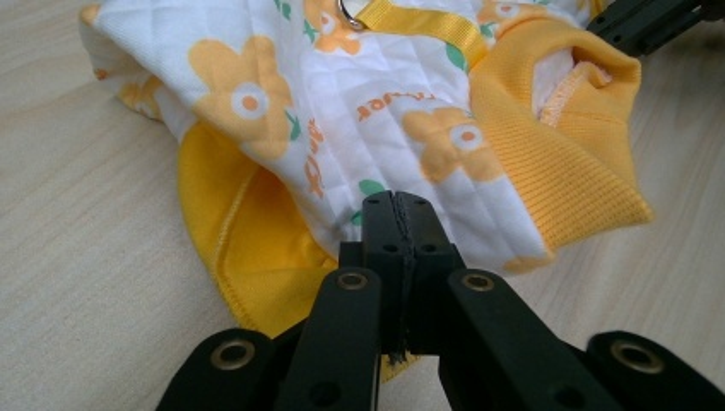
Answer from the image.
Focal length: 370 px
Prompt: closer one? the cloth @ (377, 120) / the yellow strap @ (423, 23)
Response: cloth

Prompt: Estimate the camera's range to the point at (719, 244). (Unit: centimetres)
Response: 15.8

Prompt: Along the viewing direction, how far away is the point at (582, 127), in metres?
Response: 0.129

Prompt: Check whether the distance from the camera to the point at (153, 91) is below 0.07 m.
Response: no

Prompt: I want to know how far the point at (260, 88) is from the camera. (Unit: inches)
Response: 3.3

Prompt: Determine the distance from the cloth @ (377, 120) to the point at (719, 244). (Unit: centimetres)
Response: 16.2

